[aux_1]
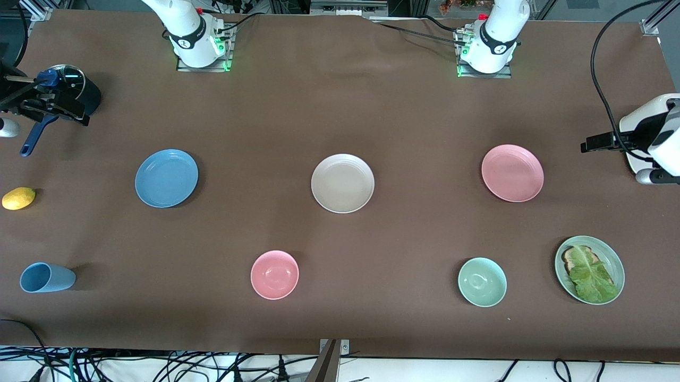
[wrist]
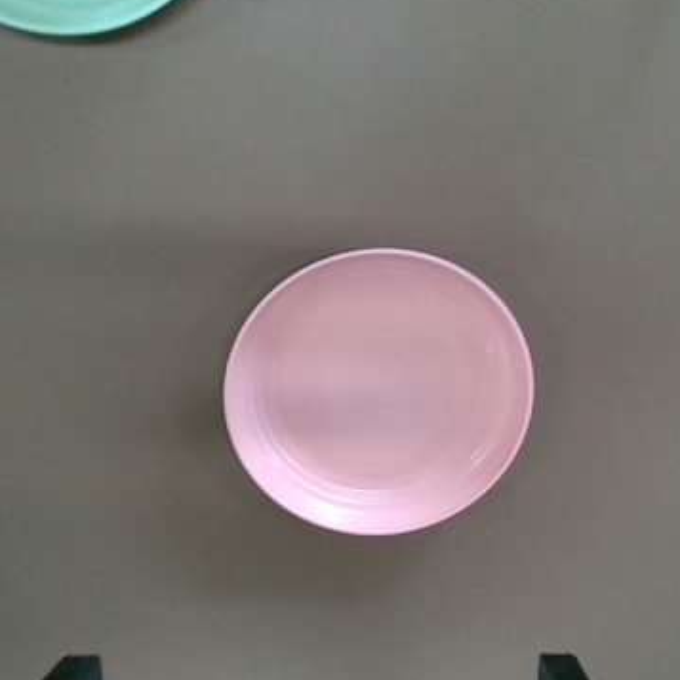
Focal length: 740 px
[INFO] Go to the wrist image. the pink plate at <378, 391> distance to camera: 49.6 cm.
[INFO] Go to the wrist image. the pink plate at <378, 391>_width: 20.0 cm.
